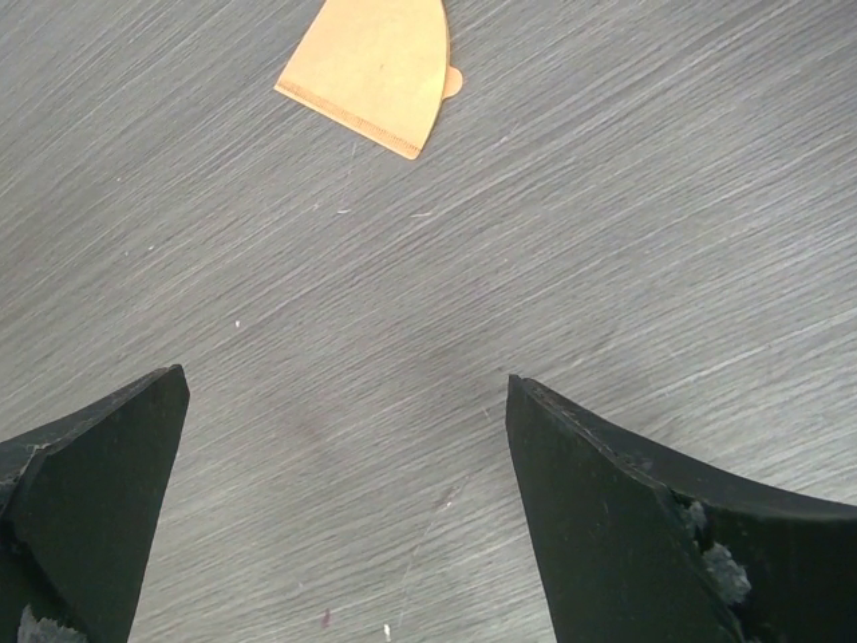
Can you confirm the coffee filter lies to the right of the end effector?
yes
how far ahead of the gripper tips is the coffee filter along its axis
roughly 0.260m
